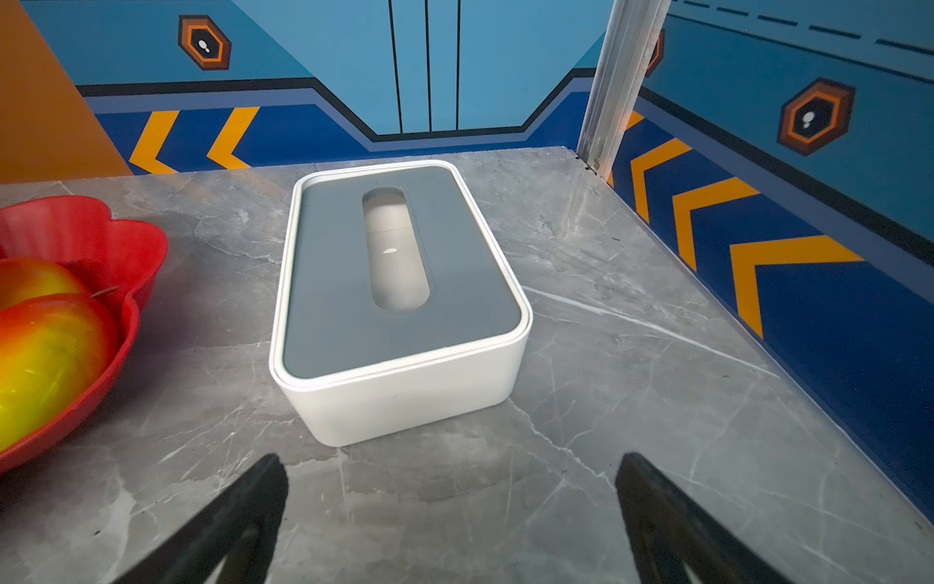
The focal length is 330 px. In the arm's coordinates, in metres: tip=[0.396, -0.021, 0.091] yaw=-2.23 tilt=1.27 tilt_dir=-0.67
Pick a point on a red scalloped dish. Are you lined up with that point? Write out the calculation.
Red scalloped dish: at (118, 242)
Going straight down, the gripper lands at: (450, 536)
Gap right in the picture ~ -0.226 m
Gap up in the picture ~ 0.148 m
Picture right, in the arm's axes = (cos(yaw), sin(yaw)) = (cos(-2.23), sin(-2.23)) = (-0.612, -0.790)
Picture up, in the arm's axes = (-sin(yaw), cos(yaw)) = (0.790, -0.612)
Move = gap right * picture right + gap up * picture up = -0.226 * (-0.612, -0.790) + 0.148 * (0.790, -0.612) = (0.255, 0.088) m
Target = tip + move = (0.396, -0.021) + (0.255, 0.088) = (0.651, 0.067) m
Distance to move = sqrt(0.255**2 + 0.088**2) = 0.270 m
Lined up (within 0.02 m)? 0.270 >= 0.02, so no
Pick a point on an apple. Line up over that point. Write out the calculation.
Apple: at (69, 357)
Going straight down, the gripper lands at: (450, 536)
Gap right in the picture ~ -0.171 m
Gap up in the picture ~ 0.053 m
Picture right, in the arm's axes = (cos(yaw), sin(yaw)) = (cos(-2.23), sin(-2.23)) = (-0.612, -0.790)
Picture up, in the arm's axes = (-sin(yaw), cos(yaw)) = (0.790, -0.612)
Move = gap right * picture right + gap up * picture up = -0.171 * (-0.612, -0.790) + 0.053 * (0.790, -0.612) = (0.147, 0.103) m
Target = tip + move = (0.396, -0.021) + (0.147, 0.103) = (0.543, 0.082) m
Distance to move = sqrt(0.147**2 + 0.103**2) = 0.179 m
Lined up before moving (within 0.02 m)? 0.179 >= 0.02, so no
